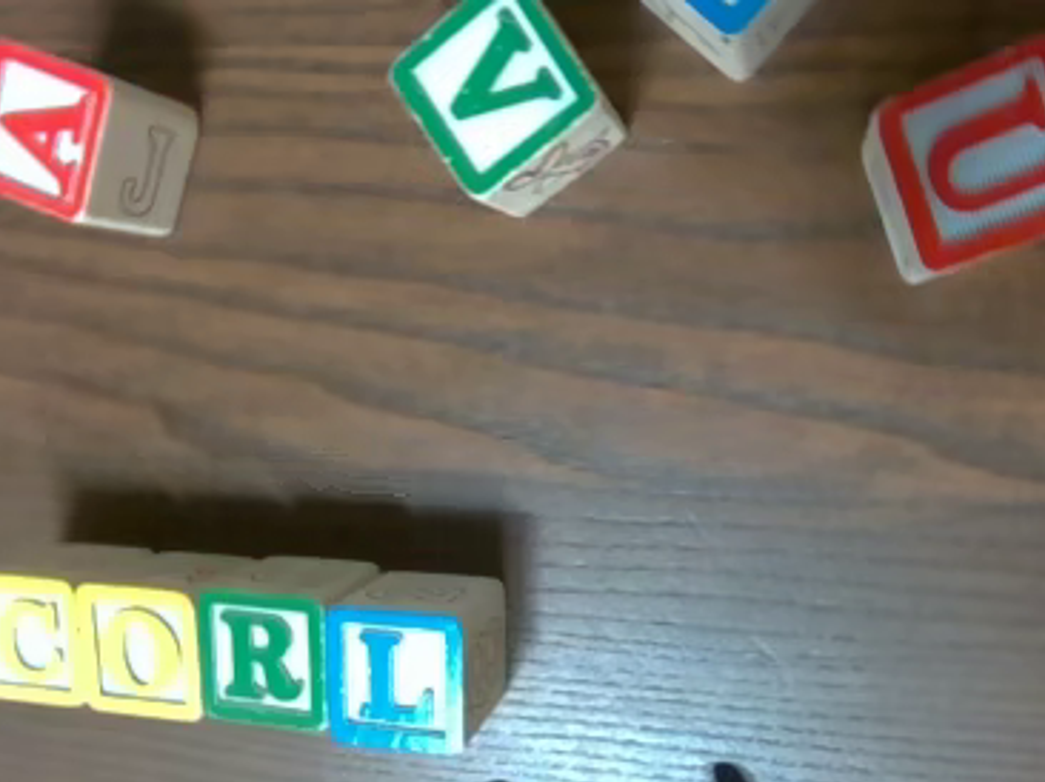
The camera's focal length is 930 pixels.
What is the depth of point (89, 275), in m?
0.222
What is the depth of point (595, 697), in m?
0.214
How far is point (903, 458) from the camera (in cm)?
19.0
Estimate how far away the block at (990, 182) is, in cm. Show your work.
Physical size ≈ 2.9 cm
Edge pixels: (952, 74), (1013, 246)
Size in pixels = √((1013 − 952)² + (246 − 74)²) = 182 px
Distance = focal length × physical size / size in pixels = 930 × 2.9 / 182 = 14.8 cm
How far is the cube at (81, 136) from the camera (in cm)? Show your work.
Physical size ≈ 3.0 cm
Edge pixels: (54, 216), (103, 76)
Size in pixels = √((103 − 54)² + (216 − 76)²) = 148 px
Distance = focal length × physical size / size in pixels = 930 × 3.0 / 148 = 18.9 cm
